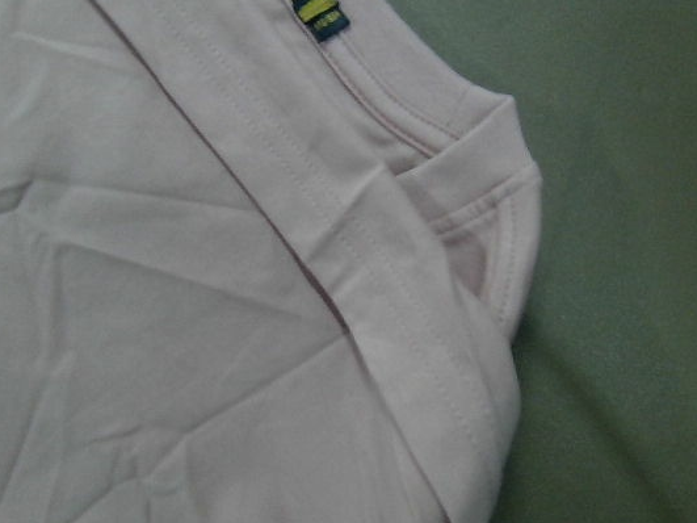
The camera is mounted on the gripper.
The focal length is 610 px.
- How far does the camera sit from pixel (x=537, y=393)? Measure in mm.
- Estimated at 181 mm.
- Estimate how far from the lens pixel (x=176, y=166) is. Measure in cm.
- Depth: 18.8 cm.
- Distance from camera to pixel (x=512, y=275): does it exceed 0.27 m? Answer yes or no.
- No
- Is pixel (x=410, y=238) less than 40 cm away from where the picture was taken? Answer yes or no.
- Yes
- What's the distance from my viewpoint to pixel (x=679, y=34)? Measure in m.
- About 0.186 m from the camera.
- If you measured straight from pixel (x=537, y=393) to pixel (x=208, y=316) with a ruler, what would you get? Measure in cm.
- My estimate is 10.2 cm.
